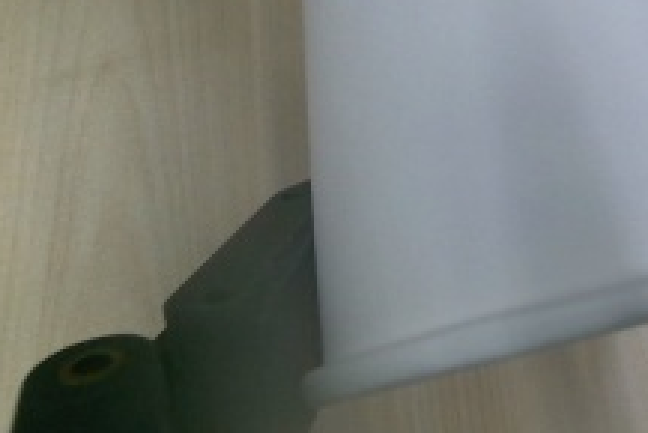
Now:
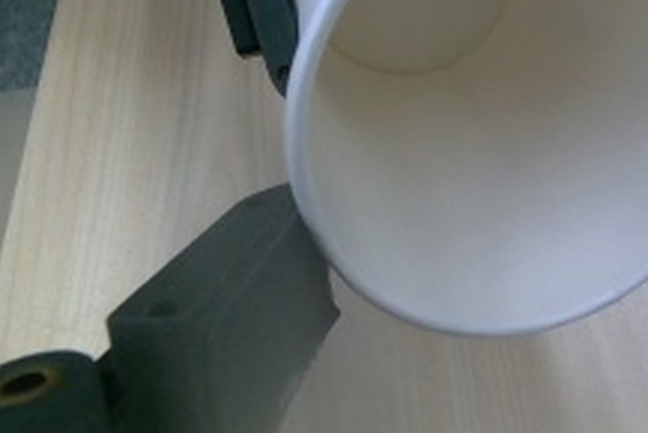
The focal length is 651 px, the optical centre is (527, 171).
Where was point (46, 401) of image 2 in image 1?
on the gripper
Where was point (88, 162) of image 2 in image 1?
out of view
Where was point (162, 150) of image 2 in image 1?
out of view
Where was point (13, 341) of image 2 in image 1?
out of view
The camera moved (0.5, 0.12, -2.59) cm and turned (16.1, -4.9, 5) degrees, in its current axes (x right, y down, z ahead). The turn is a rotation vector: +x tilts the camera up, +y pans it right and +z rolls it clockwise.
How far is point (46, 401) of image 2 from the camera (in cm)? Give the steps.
Same point in image 1: it moves with the camera, so can't triangulate
Depth ~ 5.7 cm
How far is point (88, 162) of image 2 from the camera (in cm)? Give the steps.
Same point in image 1: out of view, so can't triangulate
Depth ~ 22.9 cm
